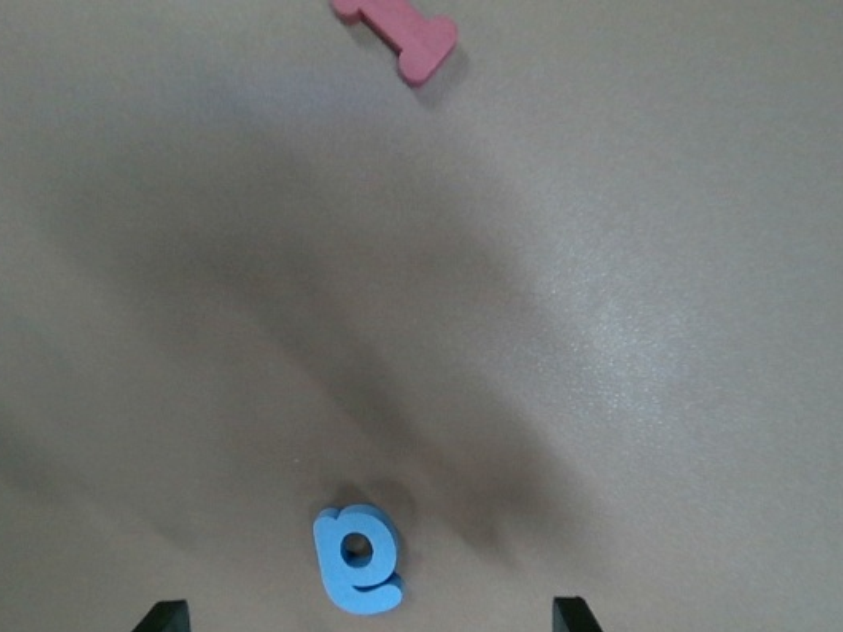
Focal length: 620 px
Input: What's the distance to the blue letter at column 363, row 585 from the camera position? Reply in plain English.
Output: The camera is separated from the blue letter at column 363, row 585 by 18.3cm.
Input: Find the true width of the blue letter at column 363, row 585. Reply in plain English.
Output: The blue letter at column 363, row 585 is approximately 2.3cm in width.
